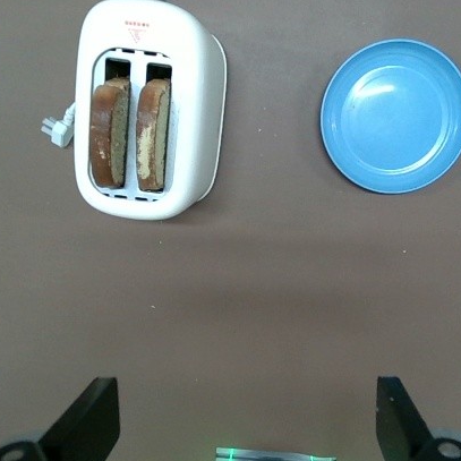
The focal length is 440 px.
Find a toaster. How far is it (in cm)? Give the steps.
Location: (194, 113)
Opposite edges: (142, 219), (156, 0)
Span in pixels = √((156 - 142)² + (219 - 0)²) = 219 px
Physical span ≈ 21.8 cm
Distance = focal length × physical span / span in pixels = 440 × 21.8 / 219 = 43.8 cm
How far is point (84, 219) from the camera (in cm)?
62.9
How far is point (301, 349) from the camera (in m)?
0.669
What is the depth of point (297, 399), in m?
0.687
